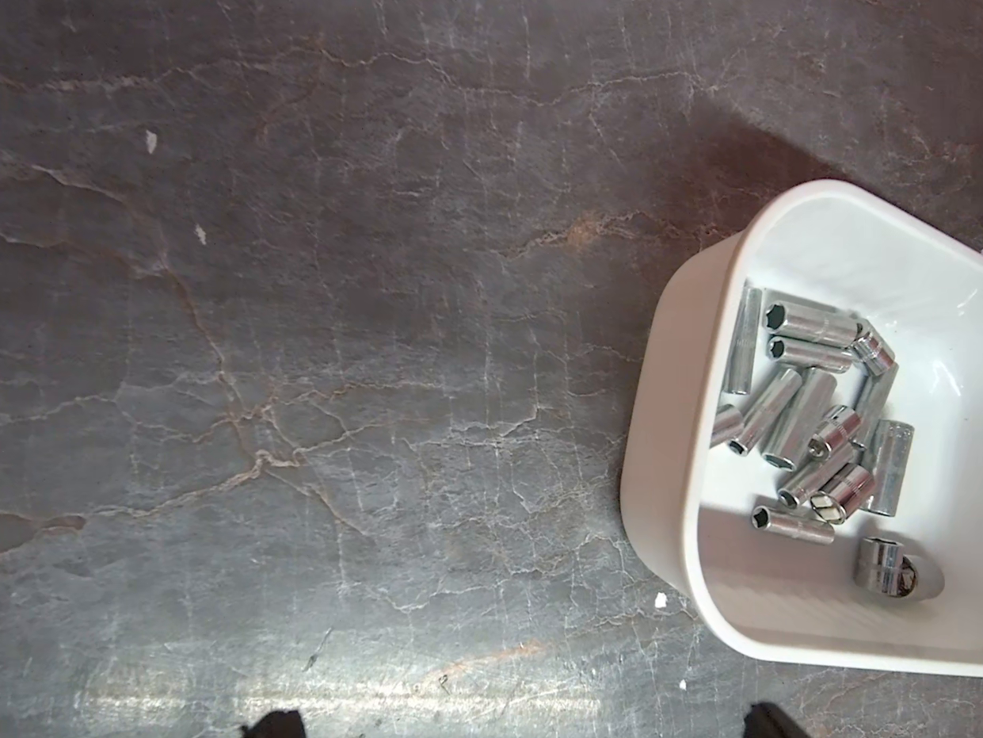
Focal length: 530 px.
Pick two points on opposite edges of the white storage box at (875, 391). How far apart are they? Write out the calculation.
Physical size ≈ 16.3 cm
Edge pixels: (821, 664), (911, 217)
Apparent size = √((911 - 821)² + (664 - 217)²) = 456 px
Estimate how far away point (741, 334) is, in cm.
25.4
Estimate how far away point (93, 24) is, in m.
0.164
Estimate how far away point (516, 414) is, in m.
0.221
